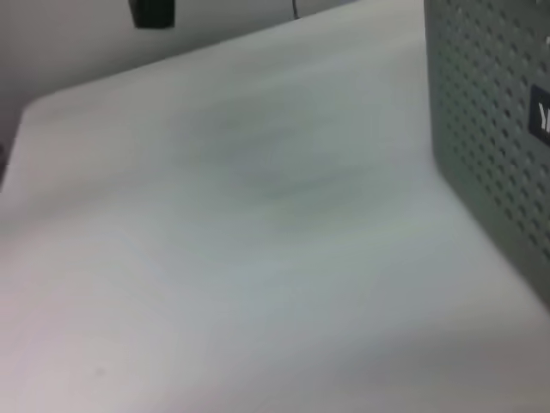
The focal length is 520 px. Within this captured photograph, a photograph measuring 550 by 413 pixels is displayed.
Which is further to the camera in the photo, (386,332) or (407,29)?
(407,29)

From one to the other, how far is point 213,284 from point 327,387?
3.91 inches

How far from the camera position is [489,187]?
26.2 centimetres

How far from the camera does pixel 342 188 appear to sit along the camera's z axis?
35.5 centimetres

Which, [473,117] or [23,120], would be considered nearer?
[473,117]

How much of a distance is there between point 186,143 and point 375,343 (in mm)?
257

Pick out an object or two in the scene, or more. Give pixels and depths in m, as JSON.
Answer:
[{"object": "bin wall", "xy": [498, 145], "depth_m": 0.240}]

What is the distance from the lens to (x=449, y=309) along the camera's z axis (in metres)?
0.26

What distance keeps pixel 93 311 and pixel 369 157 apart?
0.21 meters

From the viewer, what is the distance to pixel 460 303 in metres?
0.27

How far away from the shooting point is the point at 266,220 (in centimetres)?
34.6

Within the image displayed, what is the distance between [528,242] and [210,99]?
1.108 ft

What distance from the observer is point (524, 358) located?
236 mm

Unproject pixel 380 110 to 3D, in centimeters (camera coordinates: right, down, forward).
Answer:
(8.0, -8.0, 42.0)

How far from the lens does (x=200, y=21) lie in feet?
2.04

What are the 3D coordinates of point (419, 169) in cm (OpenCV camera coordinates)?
(9.4, -2.7, 35.2)

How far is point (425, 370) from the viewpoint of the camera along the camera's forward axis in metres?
0.24

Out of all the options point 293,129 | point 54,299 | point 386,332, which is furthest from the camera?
point 293,129
